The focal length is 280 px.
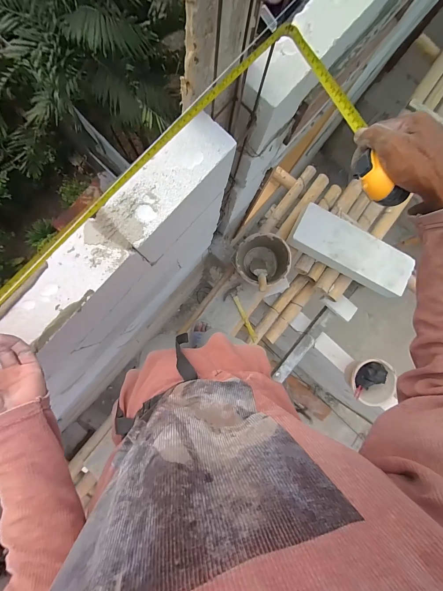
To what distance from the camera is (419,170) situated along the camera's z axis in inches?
10.45

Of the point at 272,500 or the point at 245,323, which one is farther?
the point at 245,323

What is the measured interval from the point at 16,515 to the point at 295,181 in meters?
1.517

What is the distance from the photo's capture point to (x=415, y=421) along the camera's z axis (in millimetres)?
274

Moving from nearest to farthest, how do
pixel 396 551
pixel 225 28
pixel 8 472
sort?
1. pixel 396 551
2. pixel 8 472
3. pixel 225 28

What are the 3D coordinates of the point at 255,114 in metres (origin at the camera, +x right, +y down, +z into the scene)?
(0.072, -0.381, 0.580)

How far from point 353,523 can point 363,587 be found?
39 millimetres

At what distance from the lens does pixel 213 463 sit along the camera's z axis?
0.268 meters

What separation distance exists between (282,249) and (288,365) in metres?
0.607

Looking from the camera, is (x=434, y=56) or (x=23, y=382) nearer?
(x=23, y=382)

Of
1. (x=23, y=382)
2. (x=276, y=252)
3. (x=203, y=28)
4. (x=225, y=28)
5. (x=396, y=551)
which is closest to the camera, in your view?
(x=396, y=551)

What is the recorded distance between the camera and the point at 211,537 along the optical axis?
0.592ft

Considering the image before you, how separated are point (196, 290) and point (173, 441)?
2.628 metres

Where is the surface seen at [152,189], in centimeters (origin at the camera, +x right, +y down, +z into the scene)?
(-12.8, -19.6, 50.7)

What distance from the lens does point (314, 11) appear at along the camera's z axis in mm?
543

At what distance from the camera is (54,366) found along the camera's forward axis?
656 millimetres

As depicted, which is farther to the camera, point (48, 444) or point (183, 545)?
point (48, 444)

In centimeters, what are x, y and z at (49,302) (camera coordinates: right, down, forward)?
(-29.8, 1.2, 47.7)

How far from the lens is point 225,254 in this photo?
58.06 inches

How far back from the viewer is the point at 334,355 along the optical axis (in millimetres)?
1482

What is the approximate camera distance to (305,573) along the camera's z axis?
0.512 feet

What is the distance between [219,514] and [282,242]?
112.6 cm

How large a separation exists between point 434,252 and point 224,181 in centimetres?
47.6
